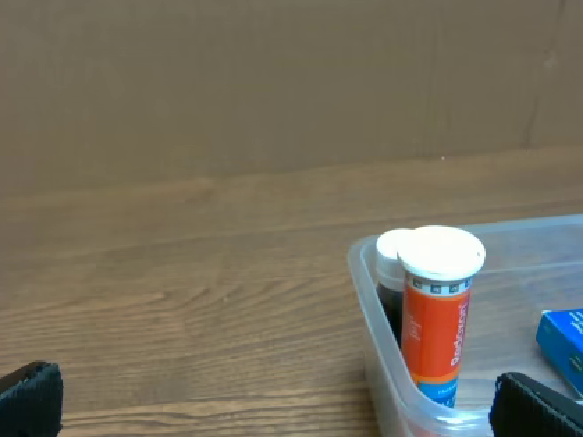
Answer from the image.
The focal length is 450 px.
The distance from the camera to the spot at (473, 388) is 28.9 cm.
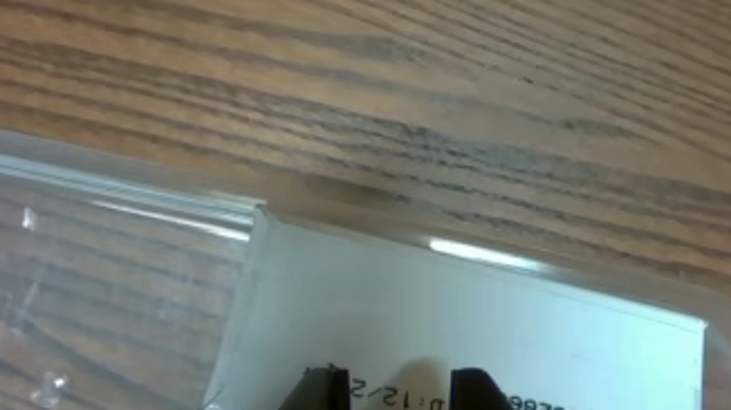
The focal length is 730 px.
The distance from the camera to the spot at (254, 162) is 22.9 cm.
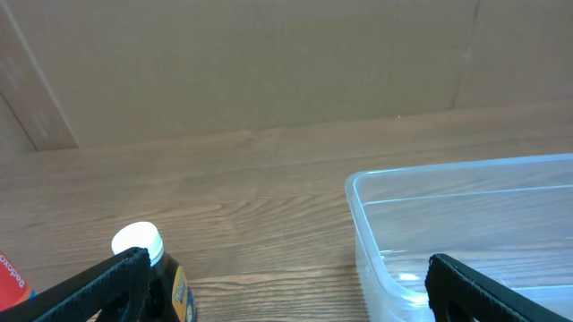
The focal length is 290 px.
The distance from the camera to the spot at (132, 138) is 62.1 cm.
